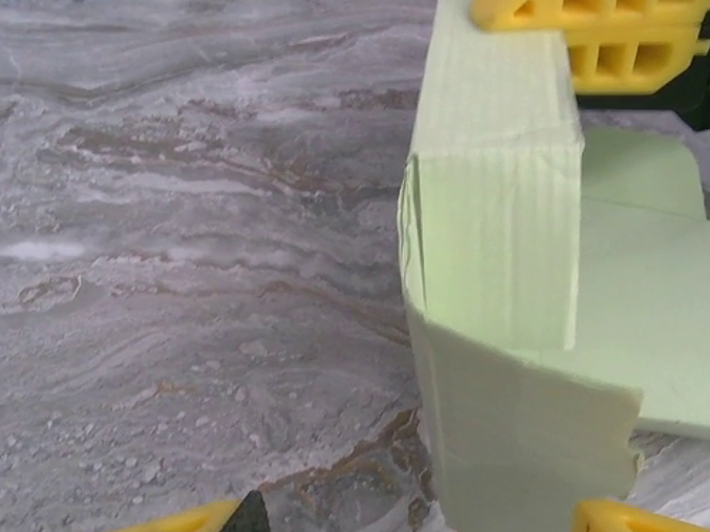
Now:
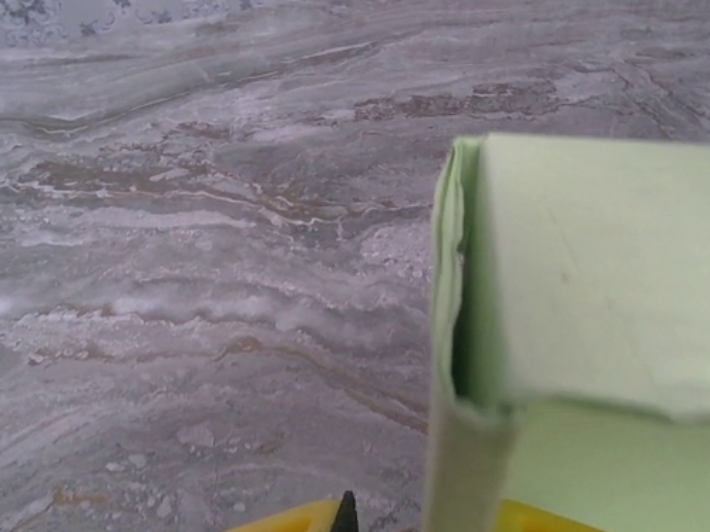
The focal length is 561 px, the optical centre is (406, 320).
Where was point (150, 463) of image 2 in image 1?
[223, 366]
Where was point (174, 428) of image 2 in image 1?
[236, 344]
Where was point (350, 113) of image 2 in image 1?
[337, 101]
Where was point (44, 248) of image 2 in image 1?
[98, 204]
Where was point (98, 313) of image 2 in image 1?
[158, 259]
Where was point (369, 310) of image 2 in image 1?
[369, 265]
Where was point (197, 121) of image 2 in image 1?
[204, 99]
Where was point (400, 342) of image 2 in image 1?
[394, 288]
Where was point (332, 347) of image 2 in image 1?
[344, 291]
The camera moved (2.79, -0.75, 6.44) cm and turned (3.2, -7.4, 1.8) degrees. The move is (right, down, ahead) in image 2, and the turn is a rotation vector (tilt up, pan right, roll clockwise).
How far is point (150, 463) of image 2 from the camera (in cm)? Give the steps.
Match in image 1: (223, 366)
Lens distortion: small
Corrected for the turn = (223, 366) rotated by (-3.2, 7.4, -1.8) degrees = (301, 400)
Disparity in x = 301 − 150 = 151 px
Pixels from centre = 301 − 406 = -105 px
Depth = (focal length × move right − pixels from centre × move ahead) / disparity = (561 × 2.79 − (-105) × 6.44) / 151 = (1565.19 − (-676.2)) / 151 = 2241.39 / 151 = 14.8 cm
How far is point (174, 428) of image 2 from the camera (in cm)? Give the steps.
Match in image 1: (236, 344)
Lens distortion: small
Corrected for the turn = (236, 344) rotated by (-3.2, 7.4, -1.8) degrees = (313, 378)
Disparity in x = 313 − 174 = 139 px
Pixels from centre = 313 − 406 = -93 px
Depth = (focal length × move right − pixels from centre × move ahead) / disparity = (561 × 2.79 − (-93) × 6.44) / 139 = (1565.19 − (-598.92)) / 139 = 2164.11 / 139 = 15.6 cm
